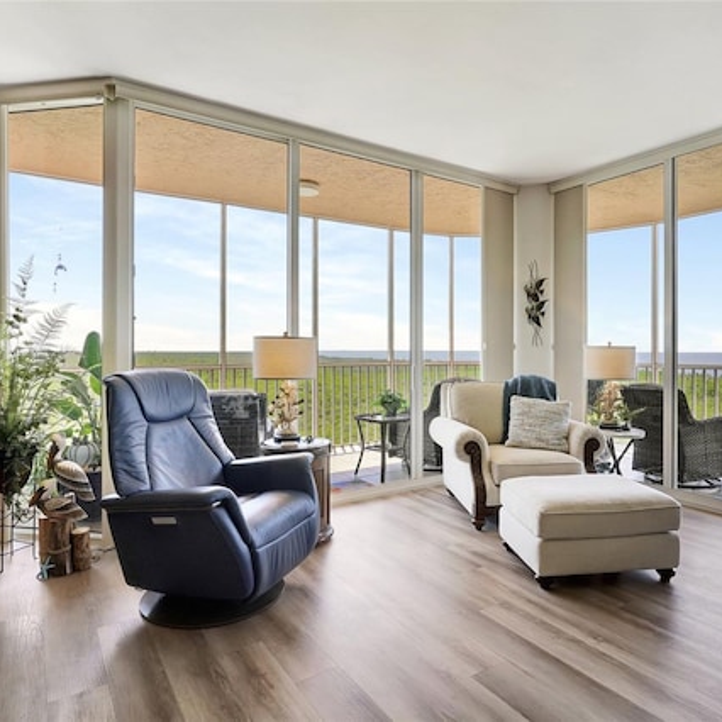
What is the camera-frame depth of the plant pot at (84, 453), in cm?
329.1
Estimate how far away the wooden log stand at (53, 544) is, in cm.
275.6
